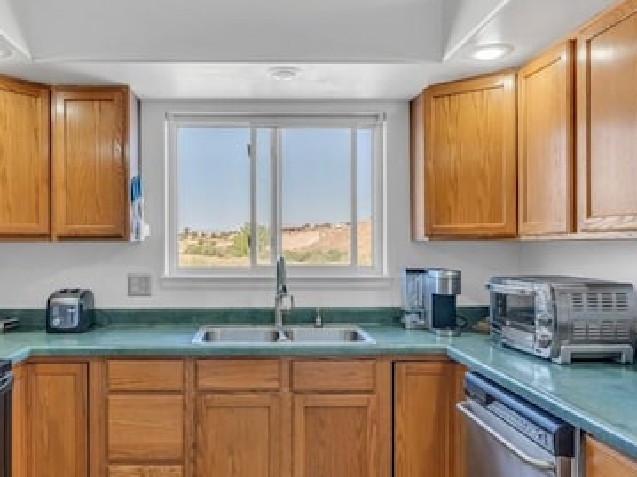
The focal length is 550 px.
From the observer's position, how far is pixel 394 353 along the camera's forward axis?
243 centimetres

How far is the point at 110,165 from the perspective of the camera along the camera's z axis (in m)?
2.58

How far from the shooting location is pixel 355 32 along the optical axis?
2.39m

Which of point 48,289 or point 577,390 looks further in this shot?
point 48,289

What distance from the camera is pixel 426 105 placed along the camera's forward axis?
2.78m

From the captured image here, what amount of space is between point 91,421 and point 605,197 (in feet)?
7.13

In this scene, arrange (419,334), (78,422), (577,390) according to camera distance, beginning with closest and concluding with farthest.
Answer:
(577,390) → (78,422) → (419,334)

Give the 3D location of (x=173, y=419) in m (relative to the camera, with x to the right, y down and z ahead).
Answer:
(-0.64, 0.79, 2.33)

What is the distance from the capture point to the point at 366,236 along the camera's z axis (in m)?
3.14

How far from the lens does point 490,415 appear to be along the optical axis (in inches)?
76.7

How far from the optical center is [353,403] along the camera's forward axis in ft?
7.95

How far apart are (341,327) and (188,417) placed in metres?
0.95

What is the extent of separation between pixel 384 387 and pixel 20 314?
190 centimetres

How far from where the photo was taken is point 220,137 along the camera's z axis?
3.06 metres

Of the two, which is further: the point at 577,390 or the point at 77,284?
the point at 77,284

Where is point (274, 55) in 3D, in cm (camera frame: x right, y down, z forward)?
(-19, -77, 233)

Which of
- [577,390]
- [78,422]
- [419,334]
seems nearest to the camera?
[577,390]

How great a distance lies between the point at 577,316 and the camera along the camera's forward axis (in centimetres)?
208

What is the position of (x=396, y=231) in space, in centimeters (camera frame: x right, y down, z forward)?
(41, -4, 308)

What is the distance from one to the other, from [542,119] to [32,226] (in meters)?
2.30

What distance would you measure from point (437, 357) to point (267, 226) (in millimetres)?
1165

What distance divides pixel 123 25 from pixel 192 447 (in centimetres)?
183

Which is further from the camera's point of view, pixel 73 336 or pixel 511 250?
pixel 511 250
